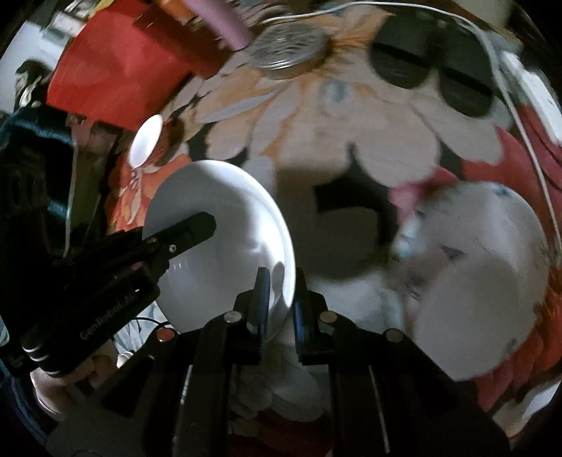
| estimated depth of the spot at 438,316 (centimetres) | 15 |
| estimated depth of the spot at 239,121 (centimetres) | 31 |
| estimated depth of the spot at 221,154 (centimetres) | 32 |
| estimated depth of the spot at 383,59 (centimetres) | 21 |
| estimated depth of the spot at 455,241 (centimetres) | 15 |
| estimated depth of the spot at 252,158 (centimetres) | 29 |
